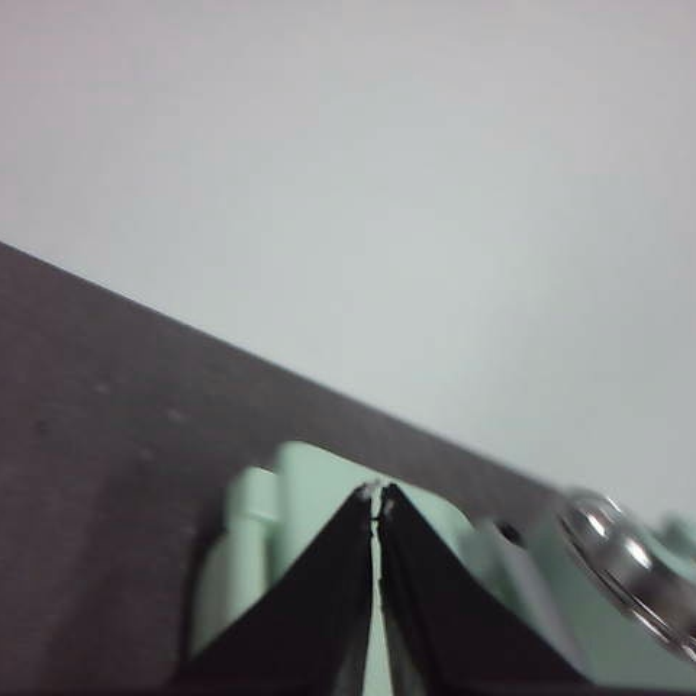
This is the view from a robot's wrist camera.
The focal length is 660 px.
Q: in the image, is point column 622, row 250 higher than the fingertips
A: Yes.
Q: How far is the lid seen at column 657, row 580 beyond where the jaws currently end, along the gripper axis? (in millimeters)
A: About 259 mm, forward only.
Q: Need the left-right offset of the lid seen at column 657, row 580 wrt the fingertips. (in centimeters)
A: It's 18.9 cm right.
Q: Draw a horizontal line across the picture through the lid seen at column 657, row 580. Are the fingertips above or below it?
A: In the picture, the fingertips are above the lid seen at column 657, row 580.
